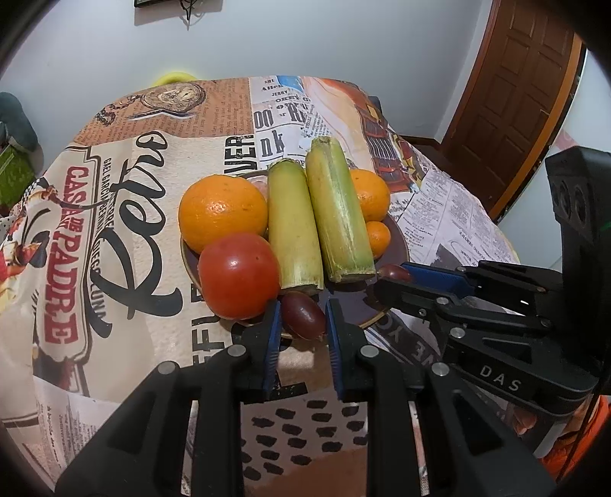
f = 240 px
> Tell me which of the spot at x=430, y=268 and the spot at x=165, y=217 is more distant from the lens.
The spot at x=165, y=217
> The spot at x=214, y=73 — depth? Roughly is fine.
86cm
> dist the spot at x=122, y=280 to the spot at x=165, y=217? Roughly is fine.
8cm
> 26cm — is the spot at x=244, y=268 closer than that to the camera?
Yes
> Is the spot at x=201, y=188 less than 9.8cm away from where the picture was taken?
No
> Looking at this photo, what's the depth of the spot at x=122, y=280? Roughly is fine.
15cm
